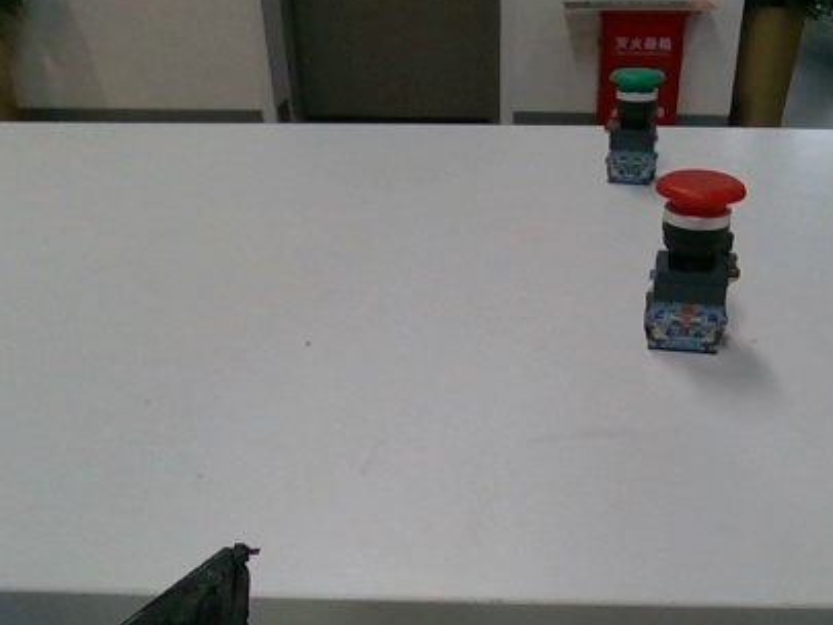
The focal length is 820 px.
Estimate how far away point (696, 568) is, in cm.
25.5
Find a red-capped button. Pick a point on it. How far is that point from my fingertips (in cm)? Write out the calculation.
Where the fingertips would meet: at (574, 576), depth ≈ 10.0 cm
Red-capped button: at (696, 192), depth ≈ 33.5 cm
Forward = object depth − fingertip depth = 33.5 − 10.0 = 23.5 cm
Right of the fingertips ≈ 6.8 cm
Down from the fingertips ≈ -10.5 cm
Distance = √(forward² + right² + down²) = √(23.5² + 6.8² + (-10.5)²) = 26.6 cm
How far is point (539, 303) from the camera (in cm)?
41.7
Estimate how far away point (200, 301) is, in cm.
42.6
